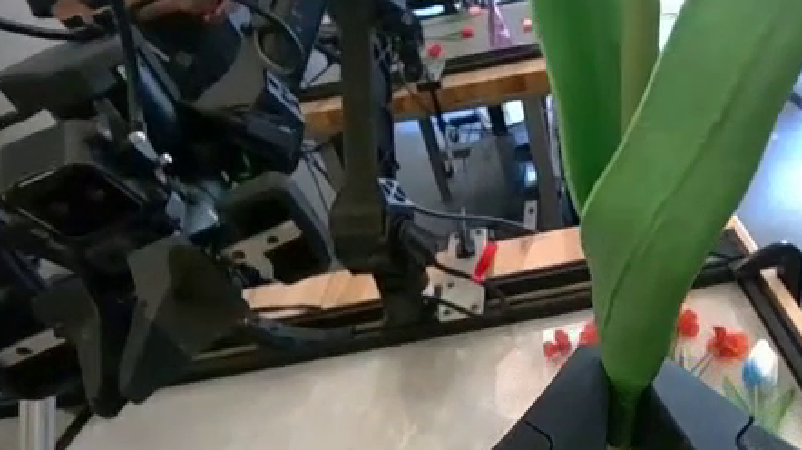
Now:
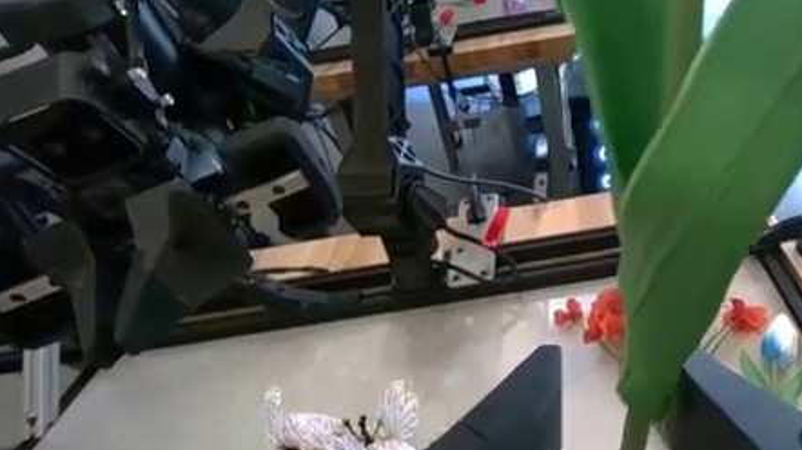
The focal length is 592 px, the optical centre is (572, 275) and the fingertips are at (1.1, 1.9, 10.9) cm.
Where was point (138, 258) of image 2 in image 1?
[140, 309]
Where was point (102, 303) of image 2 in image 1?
[106, 354]
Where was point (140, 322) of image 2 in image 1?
[143, 370]
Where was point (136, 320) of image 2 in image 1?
[140, 369]
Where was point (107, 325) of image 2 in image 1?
[112, 375]
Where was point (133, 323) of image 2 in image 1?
[136, 372]
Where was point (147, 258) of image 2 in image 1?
[149, 309]
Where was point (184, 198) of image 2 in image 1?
[183, 252]
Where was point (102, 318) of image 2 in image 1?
[107, 368]
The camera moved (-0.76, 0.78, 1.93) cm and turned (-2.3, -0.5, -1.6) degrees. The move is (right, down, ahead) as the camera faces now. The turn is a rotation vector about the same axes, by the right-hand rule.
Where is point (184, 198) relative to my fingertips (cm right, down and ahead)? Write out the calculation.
In image 1: (183, 252)
Lens distortion: small
With the camera's turn undone = (183, 252) rotated by (2.3, 0.5, 1.6) degrees = (190, 218)
Parallax in y = 218 - 198 = 20 px
Pixels from centre = 218 - 275 = -57 px
Depth = (focal length * move down - pixels from centre * move ahead) / parallax = (592 * 0.78 - (-57) * 1.93) / 20 = (461.76 - (-110.01)) / 20 = 571.77 / 20 = 28.6 cm
Right of the camera ≈ -19.0 cm
Down from the camera ≈ -3.7 cm
From the fingertips = (right, down, depth) - fingertips = (-19.0, -3.7, 28.6) - (1.1, 1.9, 10.9) = (-20.1, -5.6, 17.7) cm
Would the fingertips close on that exact spot? no
